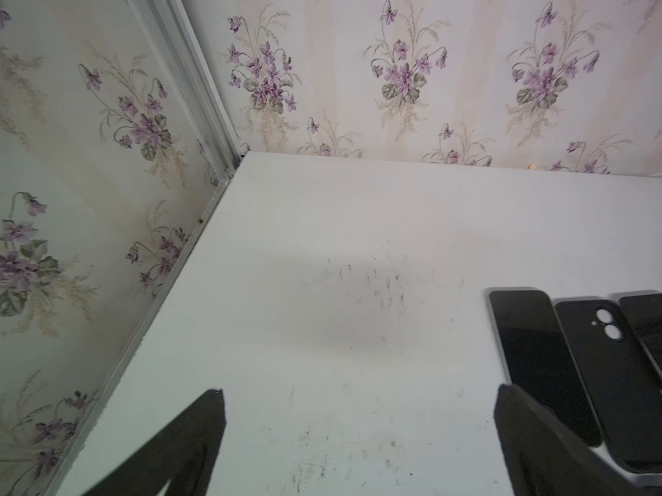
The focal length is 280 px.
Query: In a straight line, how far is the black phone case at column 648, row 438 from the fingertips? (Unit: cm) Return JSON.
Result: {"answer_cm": 32.3}
